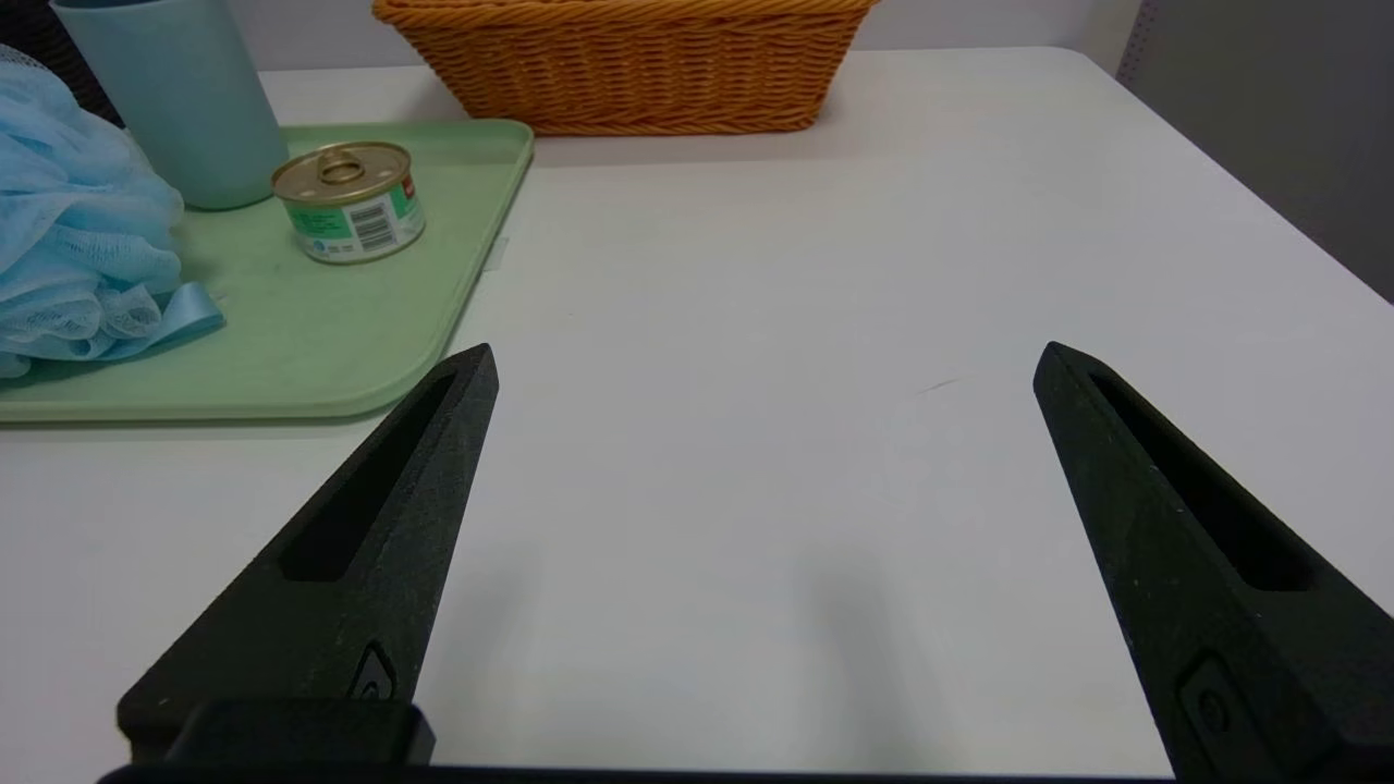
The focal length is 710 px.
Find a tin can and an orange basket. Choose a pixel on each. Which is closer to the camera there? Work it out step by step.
Tin can: pixel (345, 188), depth ≈ 32.6 cm
Orange basket: pixel (578, 66), depth ≈ 41.4 cm
Compare the depths: 32.6 < 41.4
Answer: tin can
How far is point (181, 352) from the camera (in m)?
0.294
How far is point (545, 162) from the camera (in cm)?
42.5
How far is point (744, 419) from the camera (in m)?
0.255
